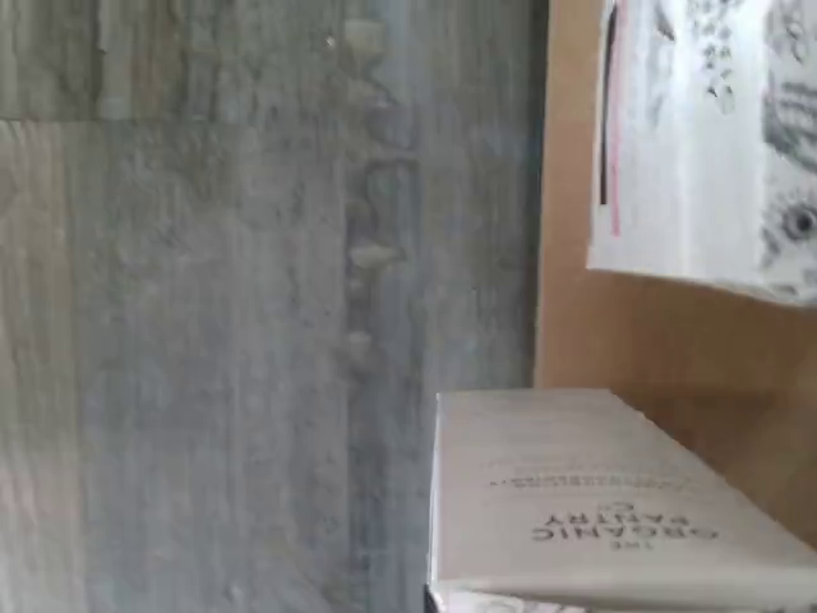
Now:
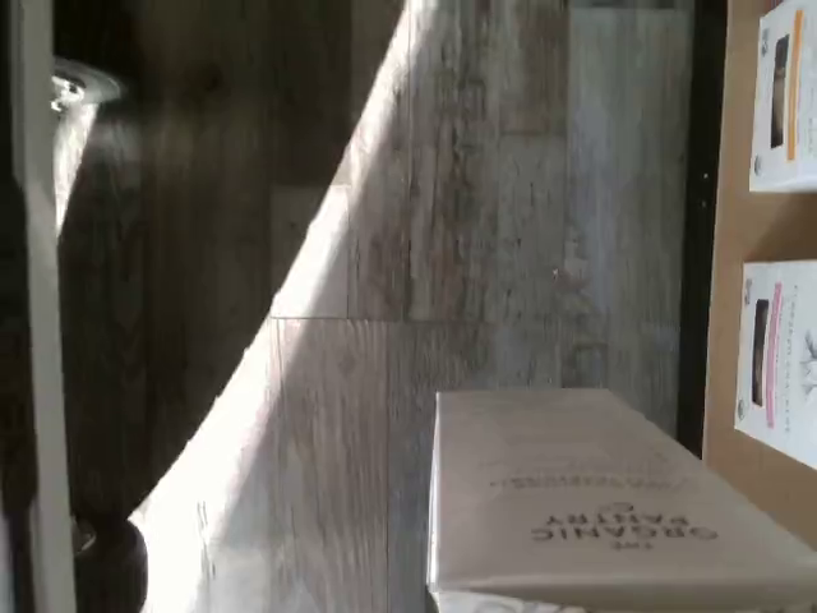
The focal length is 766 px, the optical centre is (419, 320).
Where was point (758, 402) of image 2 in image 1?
[604, 201]
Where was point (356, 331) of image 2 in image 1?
[16, 139]
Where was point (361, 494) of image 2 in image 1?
[38, 399]
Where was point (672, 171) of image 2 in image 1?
out of view
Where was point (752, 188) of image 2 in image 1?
out of view
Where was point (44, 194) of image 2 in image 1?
out of view
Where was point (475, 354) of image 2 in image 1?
[207, 175]
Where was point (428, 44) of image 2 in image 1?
out of view
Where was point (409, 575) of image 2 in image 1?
[117, 522]
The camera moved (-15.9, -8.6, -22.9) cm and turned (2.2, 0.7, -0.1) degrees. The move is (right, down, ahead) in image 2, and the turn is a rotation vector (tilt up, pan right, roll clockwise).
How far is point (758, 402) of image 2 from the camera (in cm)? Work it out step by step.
Match in image 1: (604, 201)
Lens distortion: small
Corrected for the turn = (604, 201) rotated by (-2.2, -0.7, 0.1) degrees = (593, 232)
Disparity in y = 232 - 402 = -170 px
Pixels from centre = 232 - 320 = -88 px
Depth = (focal length * move down - pixels from centre * move ahead) / disparity = (766 * (-8.6) - (-88) * (-22.9)) / (-170) = (-6587.6 - 2015.2) / (-170) = -8602.8 / (-170) = 50.6 cm
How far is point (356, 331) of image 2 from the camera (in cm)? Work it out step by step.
Match in image 1: (16, 139)
Lens distortion: small
Corrected for the turn = (16, 139) rotated by (-2.2, -0.7, 0.1) degrees = (8, 168)
Disparity in x = 8 - 356 = -348 px
Pixels from centre = 8 - 419 = -411 px
Depth = (focal length * move right - pixels from centre * move ahead) / disparity = (766 * (-15.9) - (-411) * (-22.9)) / (-348) = (-12179.4 - 9411.9) / (-348) = -21591.3 / (-348) = 62.0 cm
